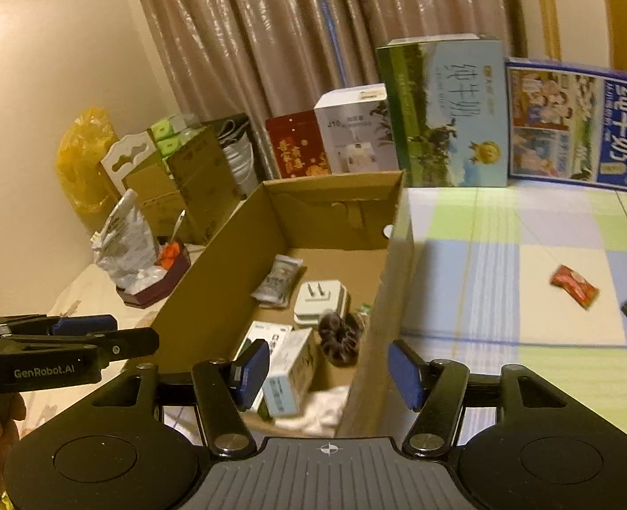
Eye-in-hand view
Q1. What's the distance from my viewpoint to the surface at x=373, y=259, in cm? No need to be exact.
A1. around 48 cm

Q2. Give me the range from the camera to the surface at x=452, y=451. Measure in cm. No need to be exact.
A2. around 5 cm

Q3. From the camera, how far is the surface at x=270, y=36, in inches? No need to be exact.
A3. around 52 in

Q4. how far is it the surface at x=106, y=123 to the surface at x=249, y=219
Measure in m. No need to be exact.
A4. around 1.34 m

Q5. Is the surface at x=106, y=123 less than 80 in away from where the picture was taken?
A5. yes

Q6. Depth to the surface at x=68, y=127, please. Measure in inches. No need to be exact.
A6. around 48 in

